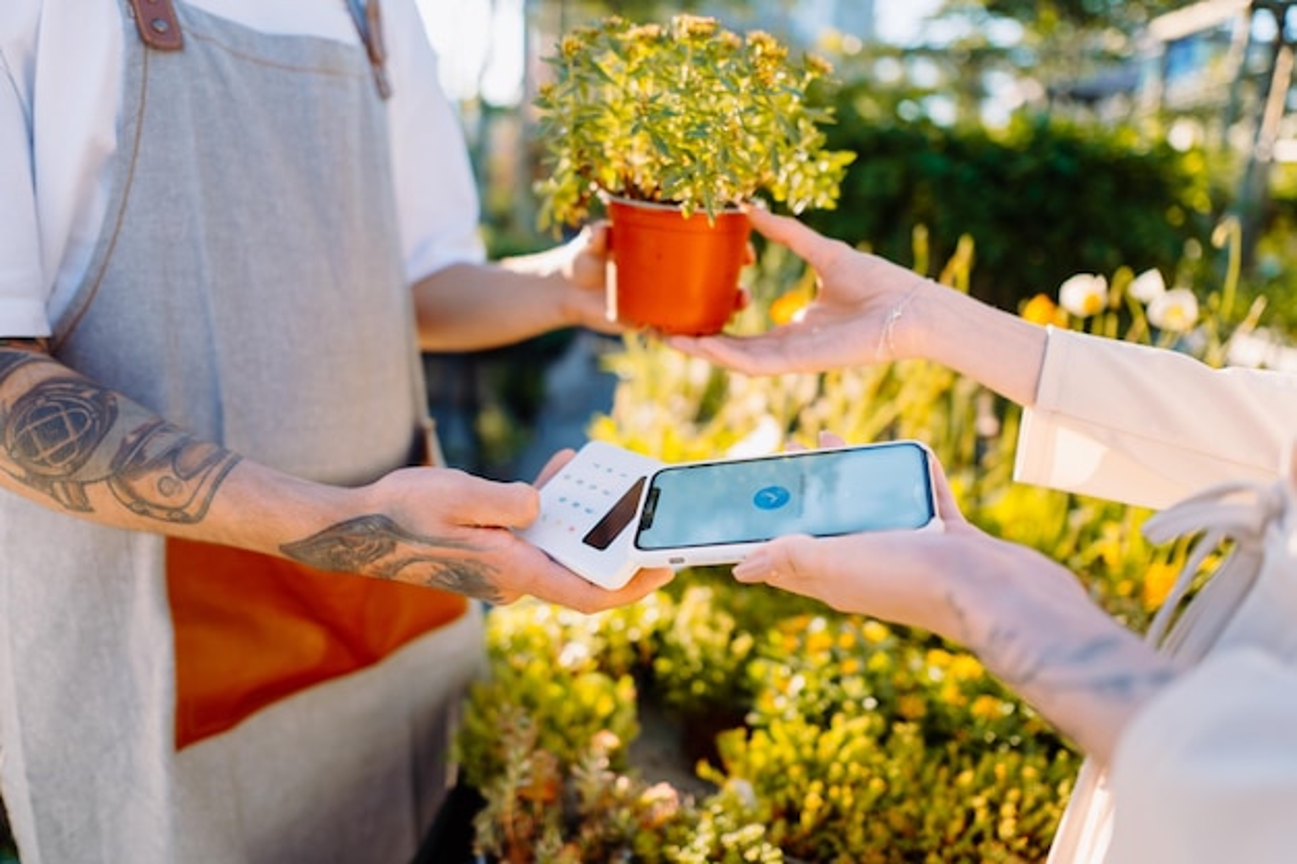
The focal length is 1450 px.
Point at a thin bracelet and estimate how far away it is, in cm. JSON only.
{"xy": [894, 324], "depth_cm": 85.1}
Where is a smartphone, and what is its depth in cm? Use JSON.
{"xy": [782, 500], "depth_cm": 73.4}
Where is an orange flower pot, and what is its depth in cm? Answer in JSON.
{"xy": [674, 268], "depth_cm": 86.5}
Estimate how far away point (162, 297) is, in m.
0.782
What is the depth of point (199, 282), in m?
0.797
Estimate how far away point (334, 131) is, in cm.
85.3
